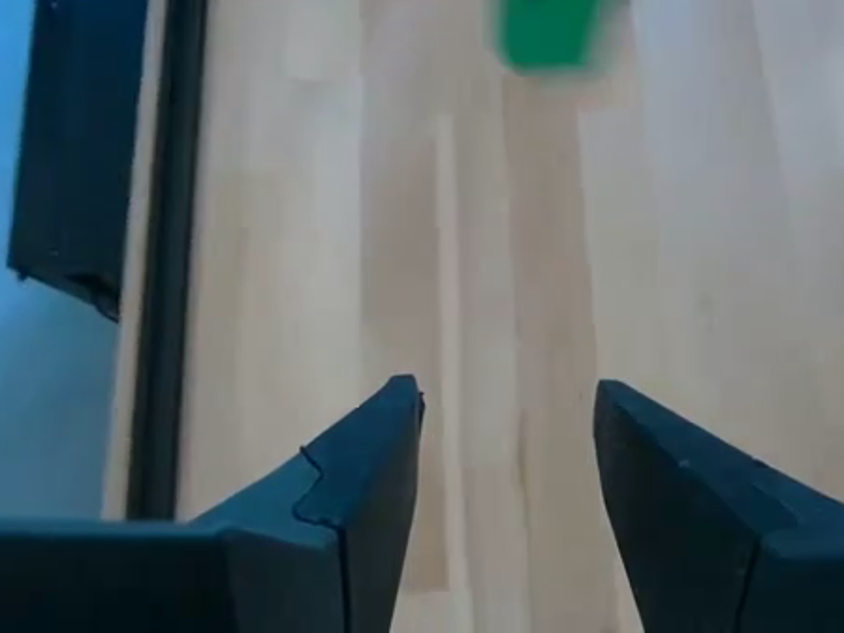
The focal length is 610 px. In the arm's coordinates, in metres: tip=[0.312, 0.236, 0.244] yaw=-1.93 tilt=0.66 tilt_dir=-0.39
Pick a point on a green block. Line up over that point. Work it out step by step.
Green block: pixel (553, 10)
Spot straight below the gripper: (466, 471)
Gap right in the image ≈ 0.021 m
Gap up in the image ≈ 0.124 m
Image right, in the arm's axes = (cos(yaw), sin(yaw)) = (cos(-1.93), sin(-1.93)) = (-0.352, -0.936)
Image up, in the arm's axes = (-sin(yaw), cos(yaw)) = (0.936, -0.352)
Move = gap right × image right + gap up × image up = 0.021 × (-0.352, -0.936) + 0.124 × (0.936, -0.352) = (0.109, -0.063) m
Goal = tip + move = (0.312, 0.236) + (0.109, -0.063) = (0.421, 0.173) m
Length of the move = √(0.109² + (-0.063)²) = 0.126 m
Lined up already (within 0.02 m)? 0.126 ≥ 0.02, so no
